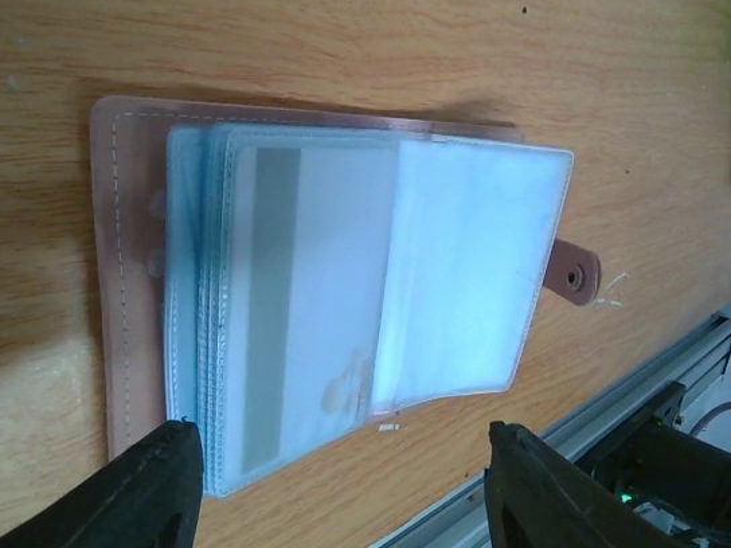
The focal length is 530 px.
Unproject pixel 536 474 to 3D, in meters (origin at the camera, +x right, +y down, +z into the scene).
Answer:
(0.024, 0.028, 0.075)

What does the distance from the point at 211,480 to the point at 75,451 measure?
3.3 centimetres

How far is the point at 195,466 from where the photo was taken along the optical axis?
96mm

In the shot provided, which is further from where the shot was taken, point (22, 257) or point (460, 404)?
point (460, 404)

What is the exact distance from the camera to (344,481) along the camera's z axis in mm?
194

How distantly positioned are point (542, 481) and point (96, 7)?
11.1cm

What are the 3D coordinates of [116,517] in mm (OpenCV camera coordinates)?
(-31, 30, 64)

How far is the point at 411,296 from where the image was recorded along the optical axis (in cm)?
17.1

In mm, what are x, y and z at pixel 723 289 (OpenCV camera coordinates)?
(363, 15, 548)

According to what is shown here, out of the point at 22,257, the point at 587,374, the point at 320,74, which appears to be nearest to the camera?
the point at 22,257

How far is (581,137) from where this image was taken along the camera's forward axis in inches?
9.62

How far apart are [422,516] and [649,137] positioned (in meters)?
0.238

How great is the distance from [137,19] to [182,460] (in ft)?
0.277

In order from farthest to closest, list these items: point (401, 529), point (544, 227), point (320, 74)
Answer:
point (401, 529), point (544, 227), point (320, 74)

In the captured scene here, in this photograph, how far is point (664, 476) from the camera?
400mm

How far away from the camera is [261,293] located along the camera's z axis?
12.6 cm

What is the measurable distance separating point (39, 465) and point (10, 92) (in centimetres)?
7.9

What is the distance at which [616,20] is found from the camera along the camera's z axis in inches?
9.29

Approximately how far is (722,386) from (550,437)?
0.480 metres

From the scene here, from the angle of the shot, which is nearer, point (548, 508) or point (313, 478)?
point (548, 508)

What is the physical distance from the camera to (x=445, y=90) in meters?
0.170

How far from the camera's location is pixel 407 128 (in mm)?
159

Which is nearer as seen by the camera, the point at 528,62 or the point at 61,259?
the point at 61,259
